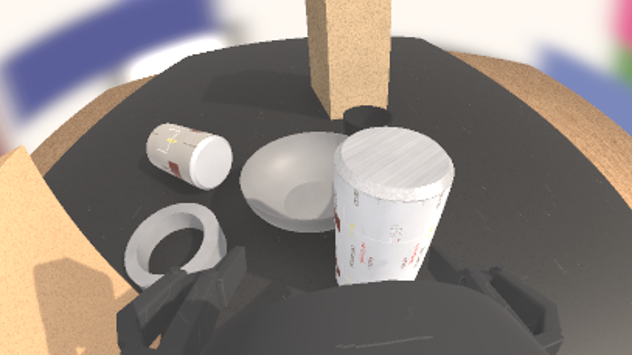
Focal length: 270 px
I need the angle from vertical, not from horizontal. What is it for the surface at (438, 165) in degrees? Roughly 89 degrees.
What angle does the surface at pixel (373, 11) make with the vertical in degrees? Roughly 0 degrees.
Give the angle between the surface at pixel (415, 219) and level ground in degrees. Roughly 90 degrees.
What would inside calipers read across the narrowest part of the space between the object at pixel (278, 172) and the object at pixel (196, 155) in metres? Roughly 0.050 meters.
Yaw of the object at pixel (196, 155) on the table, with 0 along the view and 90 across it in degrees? Roughly 56 degrees.
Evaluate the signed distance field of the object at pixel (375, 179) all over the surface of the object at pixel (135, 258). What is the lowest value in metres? Roughly 0.104 meters.
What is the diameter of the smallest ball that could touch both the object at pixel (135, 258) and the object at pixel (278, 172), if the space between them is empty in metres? Roughly 0.035 meters.
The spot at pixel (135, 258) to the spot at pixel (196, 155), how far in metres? Roughly 0.126 meters.
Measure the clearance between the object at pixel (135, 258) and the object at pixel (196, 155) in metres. Roughly 0.029 meters.
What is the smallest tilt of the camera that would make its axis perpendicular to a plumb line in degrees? Roughly 38 degrees.
